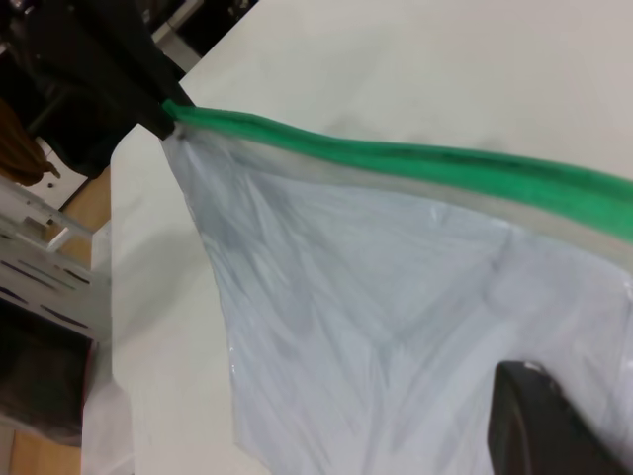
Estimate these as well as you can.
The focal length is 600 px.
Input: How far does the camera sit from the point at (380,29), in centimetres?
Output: I'd estimate 52.5 cm.
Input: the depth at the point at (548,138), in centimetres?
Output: The camera is 35.1 cm from the point at (548,138).
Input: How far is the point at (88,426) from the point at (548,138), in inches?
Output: I get 40.6 in.
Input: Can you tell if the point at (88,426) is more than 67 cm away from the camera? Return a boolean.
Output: true
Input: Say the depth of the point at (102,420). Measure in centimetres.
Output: 110.1 cm, roughly.
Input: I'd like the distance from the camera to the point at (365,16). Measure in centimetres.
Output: About 55.3 cm.
